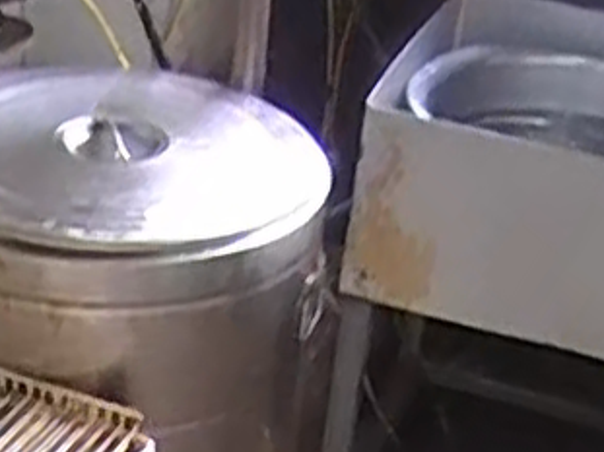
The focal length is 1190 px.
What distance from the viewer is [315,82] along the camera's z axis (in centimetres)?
208.1

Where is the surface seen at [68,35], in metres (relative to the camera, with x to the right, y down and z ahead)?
(-0.337, -0.275, 1.735)

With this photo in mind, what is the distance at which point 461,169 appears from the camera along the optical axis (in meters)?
1.485

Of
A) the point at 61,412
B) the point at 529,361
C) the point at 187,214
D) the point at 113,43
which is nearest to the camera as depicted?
the point at 61,412

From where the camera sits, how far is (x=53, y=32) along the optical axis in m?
1.742

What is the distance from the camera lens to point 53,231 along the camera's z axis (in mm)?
1255

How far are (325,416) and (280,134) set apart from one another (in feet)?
1.599

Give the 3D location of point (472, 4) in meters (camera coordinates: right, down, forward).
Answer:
(0.295, -0.381, 2.071)

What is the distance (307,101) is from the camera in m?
2.093

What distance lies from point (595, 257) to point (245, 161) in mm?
447

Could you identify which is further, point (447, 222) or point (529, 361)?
point (529, 361)

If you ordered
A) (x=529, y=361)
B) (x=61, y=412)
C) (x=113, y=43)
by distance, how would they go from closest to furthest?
(x=61, y=412) → (x=113, y=43) → (x=529, y=361)

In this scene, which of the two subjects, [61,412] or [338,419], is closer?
[61,412]

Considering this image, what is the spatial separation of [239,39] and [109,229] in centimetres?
52.8

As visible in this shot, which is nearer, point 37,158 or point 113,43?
point 37,158

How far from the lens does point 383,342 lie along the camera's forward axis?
2284 mm

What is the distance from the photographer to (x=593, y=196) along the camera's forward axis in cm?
139.7

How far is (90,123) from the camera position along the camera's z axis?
1.489 meters

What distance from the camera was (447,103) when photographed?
188.5 centimetres

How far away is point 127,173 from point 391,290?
0.418 meters

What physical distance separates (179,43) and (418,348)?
0.776 metres

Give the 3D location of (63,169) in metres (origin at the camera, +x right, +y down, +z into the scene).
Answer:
(-0.302, -0.071, 1.505)

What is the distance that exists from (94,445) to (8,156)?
0.455 m
